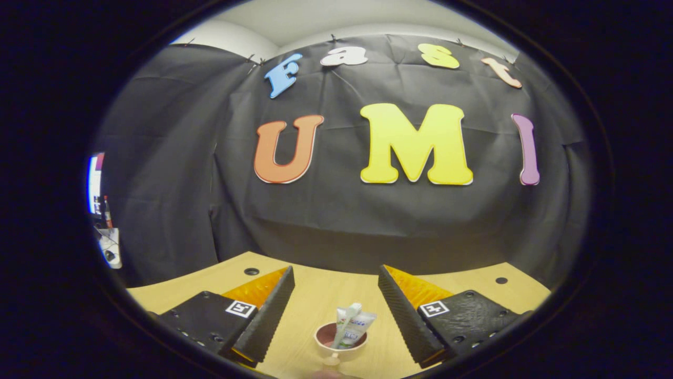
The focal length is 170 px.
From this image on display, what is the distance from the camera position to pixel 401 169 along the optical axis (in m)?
0.485

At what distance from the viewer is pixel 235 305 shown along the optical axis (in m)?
0.062

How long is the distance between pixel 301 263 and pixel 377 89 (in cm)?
81.0

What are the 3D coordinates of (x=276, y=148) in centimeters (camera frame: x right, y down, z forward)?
(-24.9, -21.0, 62.6)

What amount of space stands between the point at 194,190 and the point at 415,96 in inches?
41.12

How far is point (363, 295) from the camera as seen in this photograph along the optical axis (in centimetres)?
40.8

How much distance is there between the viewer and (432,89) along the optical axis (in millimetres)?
440

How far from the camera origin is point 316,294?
1.336 ft

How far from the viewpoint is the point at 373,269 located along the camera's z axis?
0.522m

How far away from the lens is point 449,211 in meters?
0.426

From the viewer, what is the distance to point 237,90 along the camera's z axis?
68.7 centimetres

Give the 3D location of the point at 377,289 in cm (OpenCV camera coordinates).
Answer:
(12.0, 33.5, 43.7)

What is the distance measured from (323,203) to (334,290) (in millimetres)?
319

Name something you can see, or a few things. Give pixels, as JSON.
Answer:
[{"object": "desktop", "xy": [501, 280]}, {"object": "cup", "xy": [342, 353]}, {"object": "toothpaste", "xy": [360, 326]}]

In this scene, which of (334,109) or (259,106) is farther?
(259,106)

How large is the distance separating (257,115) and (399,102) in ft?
2.146

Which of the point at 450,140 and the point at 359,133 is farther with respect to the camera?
the point at 359,133

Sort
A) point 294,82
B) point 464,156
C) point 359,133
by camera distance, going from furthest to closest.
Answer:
1. point 294,82
2. point 359,133
3. point 464,156
